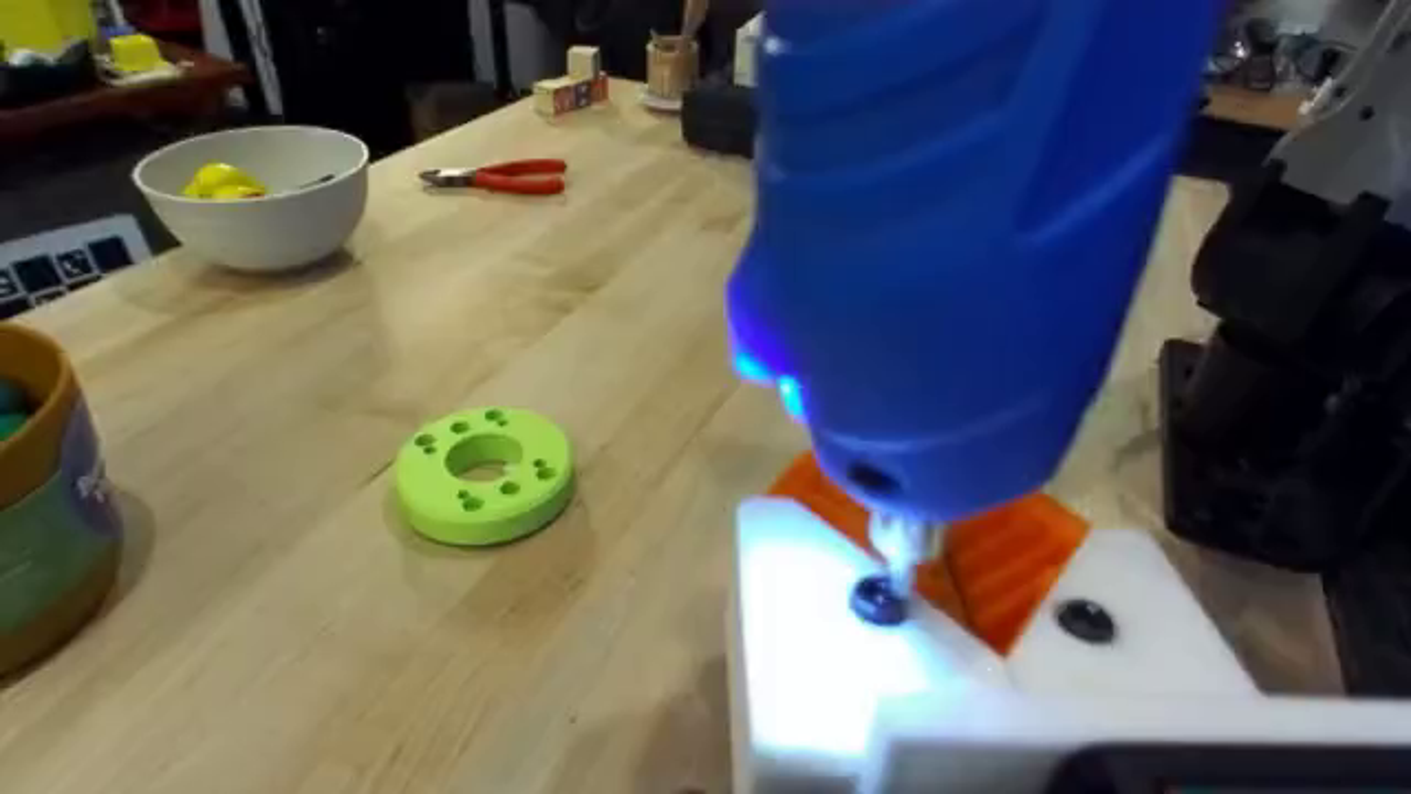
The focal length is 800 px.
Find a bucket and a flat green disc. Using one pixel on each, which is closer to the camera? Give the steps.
Bucket: pixel (45, 519), depth ~ 30.1 cm
Flat green disc: pixel (488, 473), depth ~ 42.0 cm
Compare the depths: 30.1 < 42.0
Closer to the camera: bucket
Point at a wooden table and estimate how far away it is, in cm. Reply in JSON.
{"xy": [334, 356], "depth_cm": 51.0}
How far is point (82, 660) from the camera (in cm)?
32.5
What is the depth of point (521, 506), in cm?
37.9
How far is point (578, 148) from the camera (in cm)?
83.9
